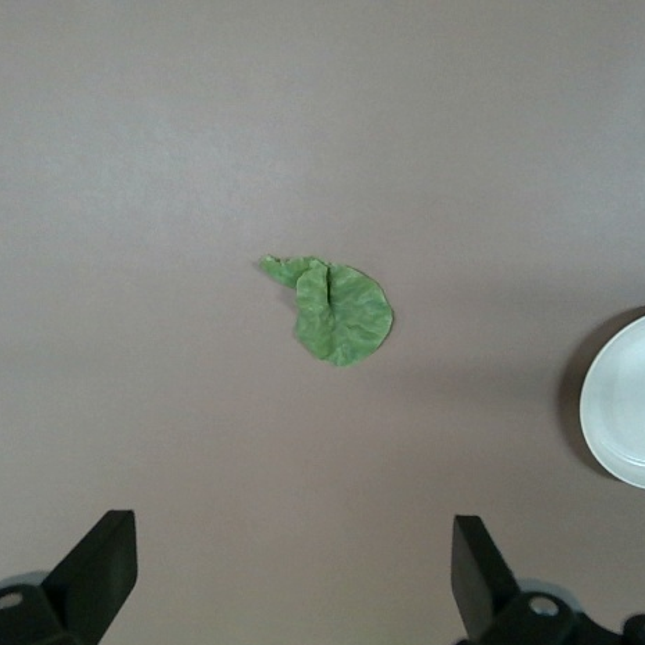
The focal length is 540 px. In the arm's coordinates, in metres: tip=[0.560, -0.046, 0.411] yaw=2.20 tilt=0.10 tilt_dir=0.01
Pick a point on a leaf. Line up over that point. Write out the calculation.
Leaf: pixel (344, 312)
Spot straight below the gripper: (341, 332)
Offset right in the image ≈ 0.003 m
Offset up in the image ≈ 0.021 m
Image right, in the arm's axes = (cos(yaw), sin(yaw)) = (cos(2.20), sin(2.20)) = (-0.589, 0.808)
Image up, in the arm's axes = (-sin(yaw), cos(yaw)) = (-0.808, -0.589)
Move = offset right × image right + offset up × image up = 0.003 × (-0.589, 0.808) + 0.021 × (-0.808, -0.589) = (-0.019, -0.010) m
Target = tip + move = (0.560, -0.046) + (-0.019, -0.010) = (0.541, -0.056) m
Distance to move = √((-0.019)² + (-0.010)²) = 0.021 m
Lined up already (within 0.02 m)? 0.021 ≥ 0.02, so no
